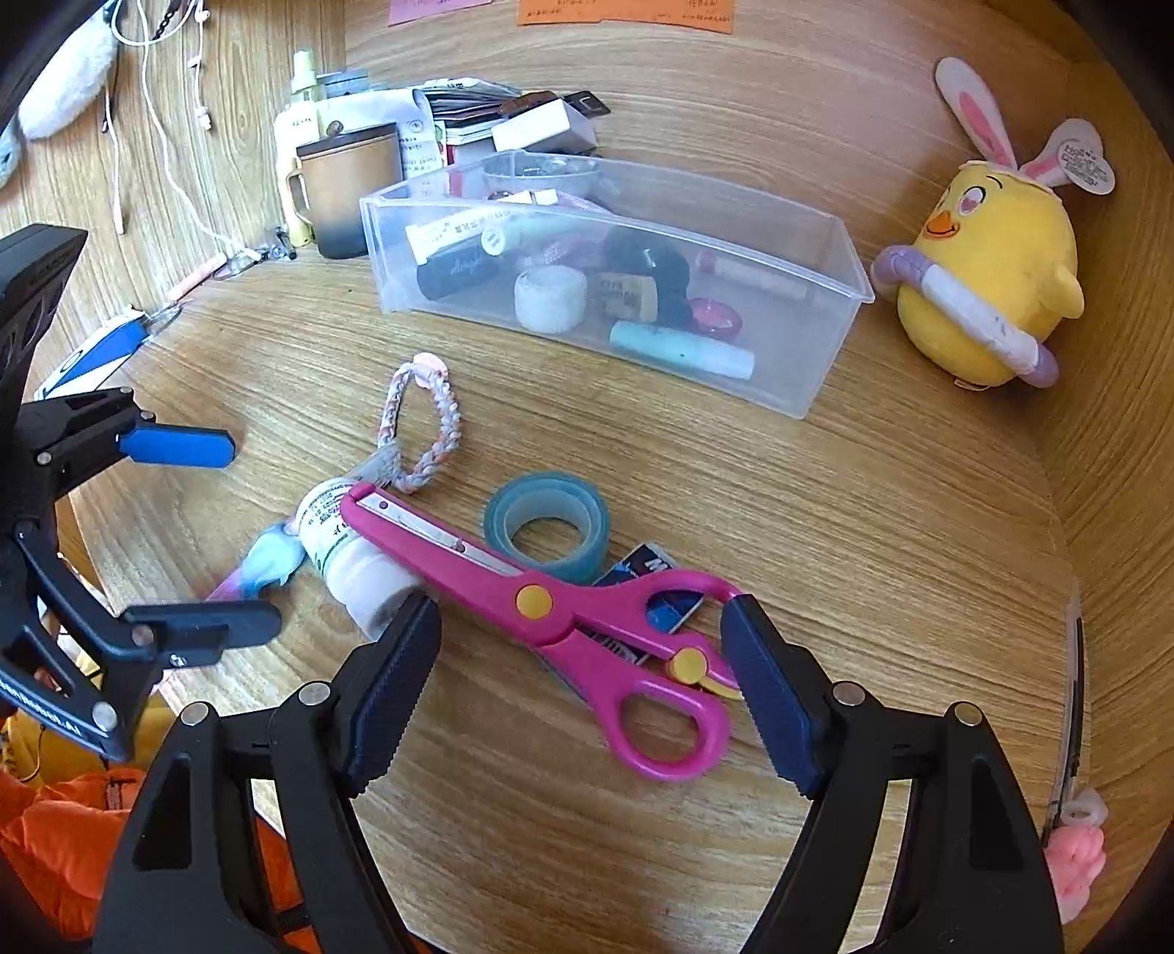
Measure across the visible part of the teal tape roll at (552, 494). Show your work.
Actual span ≈ 3.9 cm
Opposite edges: (491, 498), (607, 543)
Span in the image = √((607 - 491)² + (543 - 498)²) = 124 px
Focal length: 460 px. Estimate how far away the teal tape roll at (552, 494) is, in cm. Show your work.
Depth = focal length × actual span / span in the image = 460 × 3.9 / 124 = 14.5 cm
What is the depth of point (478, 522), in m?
0.155
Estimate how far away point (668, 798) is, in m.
0.098
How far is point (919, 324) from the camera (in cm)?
22.7
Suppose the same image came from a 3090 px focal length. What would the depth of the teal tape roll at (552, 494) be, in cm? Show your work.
Depth = focal length × actual span / span in the image = 3090 × 3.9 / 124 = 97.2 cm
